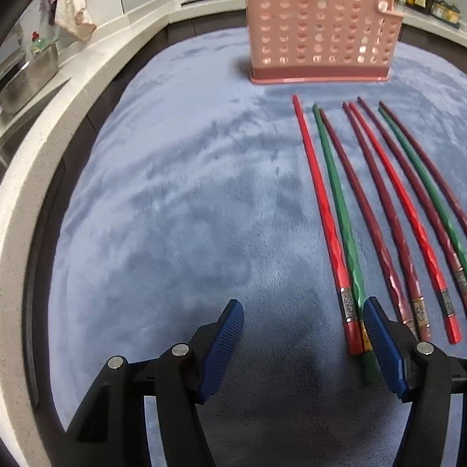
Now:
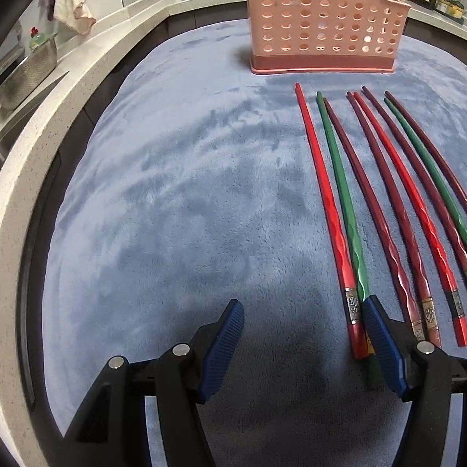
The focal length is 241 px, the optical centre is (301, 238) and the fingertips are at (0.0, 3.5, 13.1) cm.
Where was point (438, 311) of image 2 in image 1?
[429, 310]
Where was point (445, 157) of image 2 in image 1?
[437, 164]
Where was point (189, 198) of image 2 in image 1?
[193, 206]
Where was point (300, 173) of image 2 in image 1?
[298, 182]
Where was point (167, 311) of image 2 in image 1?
[174, 312]
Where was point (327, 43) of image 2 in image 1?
[323, 54]
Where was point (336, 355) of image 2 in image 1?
[333, 351]
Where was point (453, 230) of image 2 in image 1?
[443, 233]
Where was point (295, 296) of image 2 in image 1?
[293, 296]
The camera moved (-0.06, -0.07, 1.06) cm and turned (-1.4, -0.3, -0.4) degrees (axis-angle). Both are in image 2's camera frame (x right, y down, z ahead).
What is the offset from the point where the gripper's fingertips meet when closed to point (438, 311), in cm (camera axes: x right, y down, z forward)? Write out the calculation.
Match in image 1: (429, 310)
Lens distortion: too large to triangulate
Depth by eye ≈ 12.9 cm
Right of the camera ≈ 8.7 cm
Down from the camera ≈ 4.6 cm
Offset = (right, down, depth) - fingertips = (8.7, 4.6, 12.9) - (0.0, 3.5, 13.1) = (8.7, 1.1, -0.2) cm
Between the fingers? no
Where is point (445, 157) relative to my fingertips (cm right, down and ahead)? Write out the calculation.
Match in image 1: (437, 164)
Lens distortion: too large to triangulate
Depth by eye ≈ 18.1 cm
Right of the camera ≈ 13.1 cm
Down from the camera ≈ -7.3 cm
Offset = (right, down, depth) - fingertips = (13.1, -7.3, 18.1) - (0.0, 3.5, 13.1) = (13.1, -10.8, 5.0) cm
Between the fingers? no
